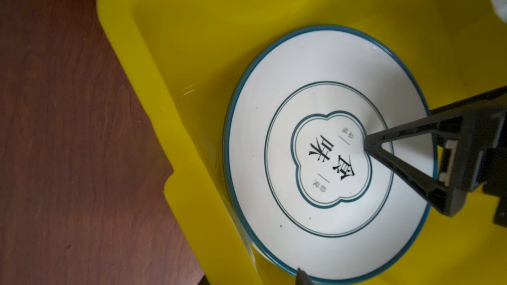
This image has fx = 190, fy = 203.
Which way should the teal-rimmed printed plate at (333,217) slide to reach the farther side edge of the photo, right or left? left
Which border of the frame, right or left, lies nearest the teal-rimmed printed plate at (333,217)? right
